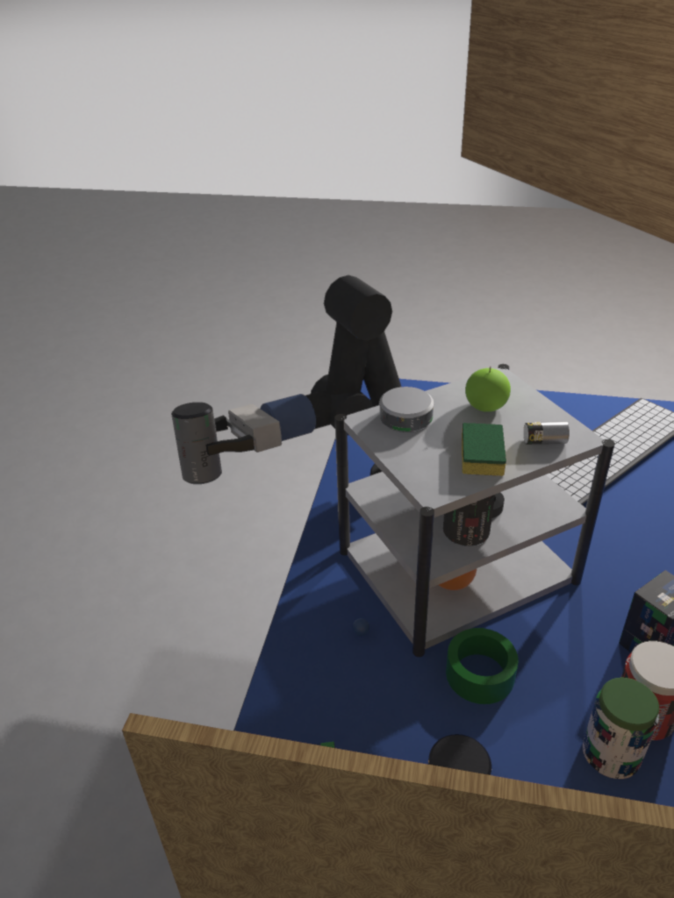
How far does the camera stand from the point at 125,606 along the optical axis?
2426 millimetres

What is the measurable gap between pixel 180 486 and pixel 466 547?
193.2 centimetres

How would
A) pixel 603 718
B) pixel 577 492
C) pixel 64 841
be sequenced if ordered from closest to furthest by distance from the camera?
1. pixel 603 718
2. pixel 577 492
3. pixel 64 841

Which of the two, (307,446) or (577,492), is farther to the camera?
(307,446)

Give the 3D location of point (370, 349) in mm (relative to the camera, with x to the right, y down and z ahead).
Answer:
(58, -170, 1268)

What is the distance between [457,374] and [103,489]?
1.680 metres

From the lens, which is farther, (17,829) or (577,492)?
(17,829)

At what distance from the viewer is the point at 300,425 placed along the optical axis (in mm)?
1266

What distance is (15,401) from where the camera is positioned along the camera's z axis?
343.5 centimetres

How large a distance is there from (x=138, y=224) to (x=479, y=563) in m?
4.720

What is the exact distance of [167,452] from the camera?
308.5 centimetres

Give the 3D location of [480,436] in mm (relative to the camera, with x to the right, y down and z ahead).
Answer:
(212, -19, 1100)

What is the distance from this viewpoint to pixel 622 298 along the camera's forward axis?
4097 mm

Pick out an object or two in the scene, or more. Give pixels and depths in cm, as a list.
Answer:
- can [194, 442]: 118.1 cm

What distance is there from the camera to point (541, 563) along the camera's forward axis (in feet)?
4.332

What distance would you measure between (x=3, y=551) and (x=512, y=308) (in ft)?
9.161

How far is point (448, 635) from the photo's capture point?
1.211 metres

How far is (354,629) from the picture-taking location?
1.211 m
